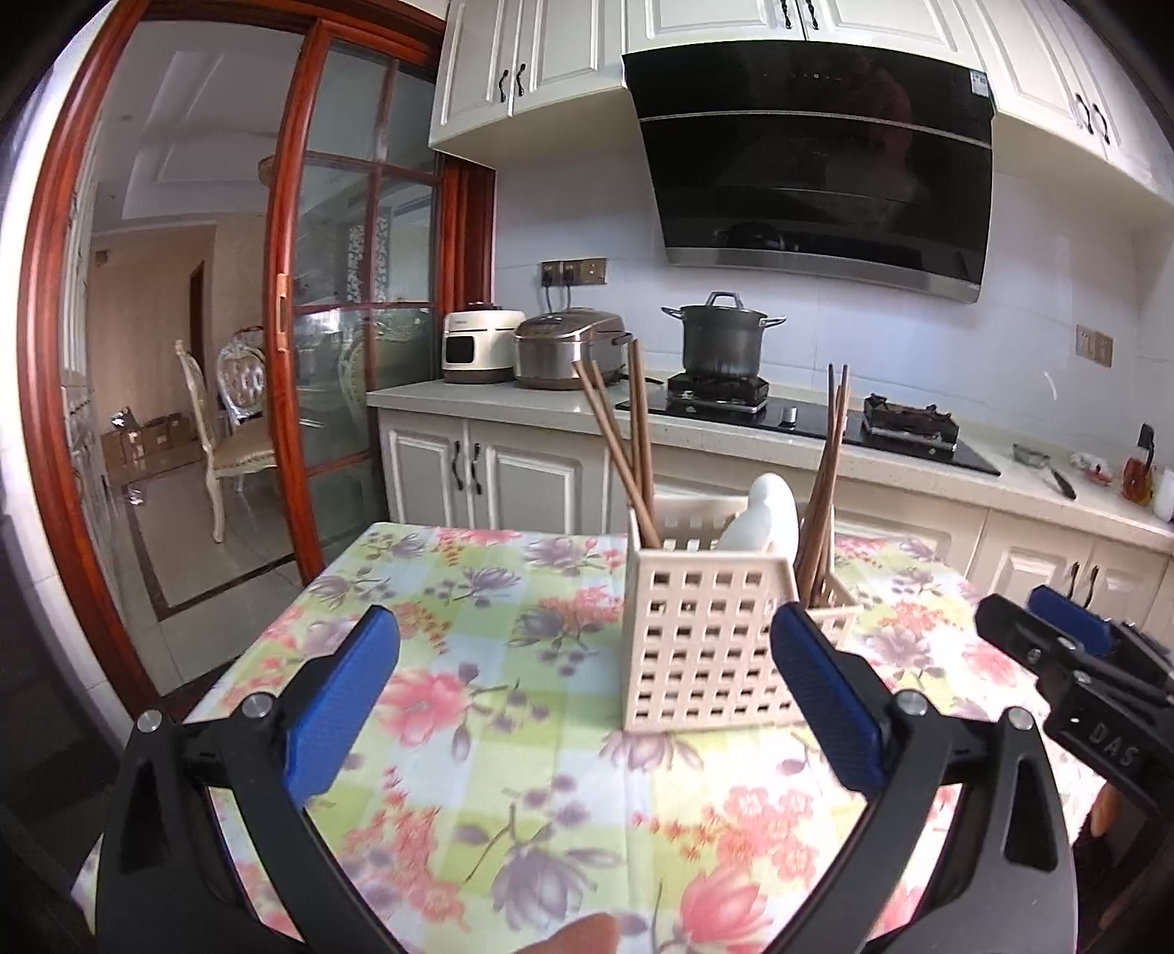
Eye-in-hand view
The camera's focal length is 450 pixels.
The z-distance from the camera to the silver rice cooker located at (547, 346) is 44.6 inches.
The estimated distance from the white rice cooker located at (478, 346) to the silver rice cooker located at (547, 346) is 10.0 inches.
